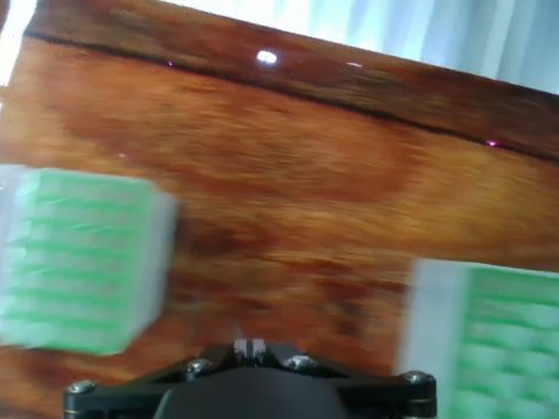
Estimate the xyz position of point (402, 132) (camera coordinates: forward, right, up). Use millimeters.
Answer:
(526, 122, 77)

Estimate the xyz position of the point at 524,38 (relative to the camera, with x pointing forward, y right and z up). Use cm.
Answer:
(53.9, 24.6, 17.1)

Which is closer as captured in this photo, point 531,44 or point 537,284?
point 537,284

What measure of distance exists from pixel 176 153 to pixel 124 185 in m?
0.143

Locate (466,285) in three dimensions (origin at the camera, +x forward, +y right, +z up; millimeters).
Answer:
(390, 136, -56)

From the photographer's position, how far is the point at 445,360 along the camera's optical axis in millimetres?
400

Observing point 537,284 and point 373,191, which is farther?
point 373,191

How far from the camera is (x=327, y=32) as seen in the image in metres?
0.529

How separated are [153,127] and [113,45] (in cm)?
9.1

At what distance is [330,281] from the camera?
51.7 centimetres

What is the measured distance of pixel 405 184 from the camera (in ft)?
1.719

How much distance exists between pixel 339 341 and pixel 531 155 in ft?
0.865

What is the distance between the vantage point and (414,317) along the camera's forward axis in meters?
0.516

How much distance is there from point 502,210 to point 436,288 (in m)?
0.128

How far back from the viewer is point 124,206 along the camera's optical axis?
0.378m

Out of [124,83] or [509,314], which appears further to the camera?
[124,83]

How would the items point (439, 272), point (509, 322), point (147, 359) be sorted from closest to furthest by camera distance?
point (509, 322)
point (439, 272)
point (147, 359)

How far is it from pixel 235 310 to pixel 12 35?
0.351 meters

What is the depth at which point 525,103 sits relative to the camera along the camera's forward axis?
53.3 cm

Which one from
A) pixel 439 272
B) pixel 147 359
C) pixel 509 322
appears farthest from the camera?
pixel 147 359

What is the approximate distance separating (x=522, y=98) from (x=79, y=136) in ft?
1.442

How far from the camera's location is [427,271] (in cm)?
49.6

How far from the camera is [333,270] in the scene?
518 millimetres
